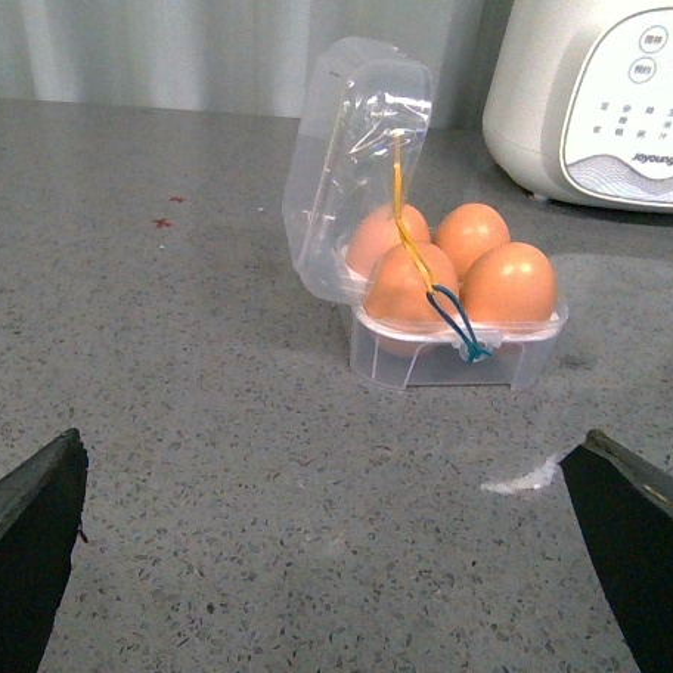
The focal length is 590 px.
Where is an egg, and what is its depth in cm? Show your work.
Location: (508, 288)
Edges: (462, 282), (555, 282)
Size in pixels = 555 - 462 = 93 px
Physical size ~ 3.9 cm
Distance = focal length * physical size / size in pixels = 590 * 3.9 / 93 = 24.7 cm
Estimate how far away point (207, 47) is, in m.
0.68
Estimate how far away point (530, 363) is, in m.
0.27
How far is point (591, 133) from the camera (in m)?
0.42
